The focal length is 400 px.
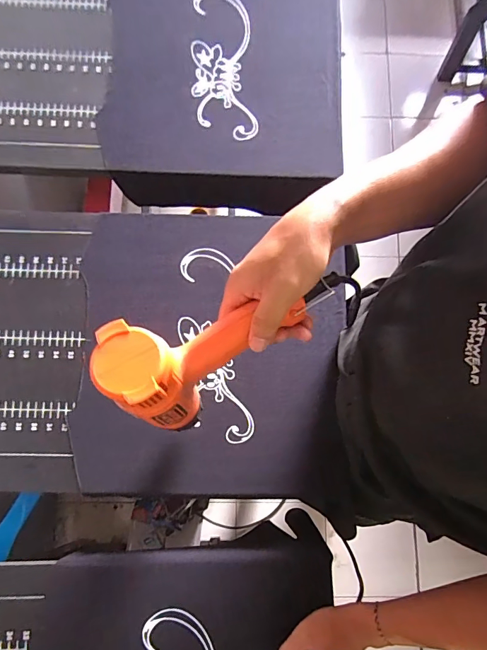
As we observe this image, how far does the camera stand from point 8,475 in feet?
1.644

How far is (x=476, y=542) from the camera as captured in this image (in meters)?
0.343

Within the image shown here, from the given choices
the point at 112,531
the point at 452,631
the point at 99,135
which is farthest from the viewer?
the point at 112,531

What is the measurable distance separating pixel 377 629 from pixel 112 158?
73.0 cm

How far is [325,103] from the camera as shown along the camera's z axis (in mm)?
730

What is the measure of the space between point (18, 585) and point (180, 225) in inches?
20.93

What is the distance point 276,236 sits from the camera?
1.115 ft

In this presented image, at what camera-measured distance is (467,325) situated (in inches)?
12.18

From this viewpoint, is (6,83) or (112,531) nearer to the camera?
(6,83)

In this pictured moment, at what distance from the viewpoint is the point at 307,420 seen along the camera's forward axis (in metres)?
0.532

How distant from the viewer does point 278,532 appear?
52.5cm

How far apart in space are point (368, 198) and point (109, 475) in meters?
0.421

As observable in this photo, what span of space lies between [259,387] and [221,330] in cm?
21.6

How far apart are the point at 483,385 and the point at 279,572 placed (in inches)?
13.97

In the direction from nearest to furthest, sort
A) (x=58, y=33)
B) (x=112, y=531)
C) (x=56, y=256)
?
(x=56, y=256)
(x=58, y=33)
(x=112, y=531)

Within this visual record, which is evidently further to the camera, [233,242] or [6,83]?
[6,83]

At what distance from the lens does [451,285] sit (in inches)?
12.83

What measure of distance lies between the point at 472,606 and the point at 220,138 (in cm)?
71.5

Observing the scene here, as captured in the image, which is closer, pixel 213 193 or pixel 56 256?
pixel 56 256

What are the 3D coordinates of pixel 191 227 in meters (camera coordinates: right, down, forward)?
(-0.075, -0.129, 0.637)

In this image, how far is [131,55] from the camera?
75.7 cm

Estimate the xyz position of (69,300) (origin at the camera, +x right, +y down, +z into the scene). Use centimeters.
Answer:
(-24.3, -2.4, 59.3)

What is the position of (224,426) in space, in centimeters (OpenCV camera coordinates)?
(-2.5, 14.2, 52.8)
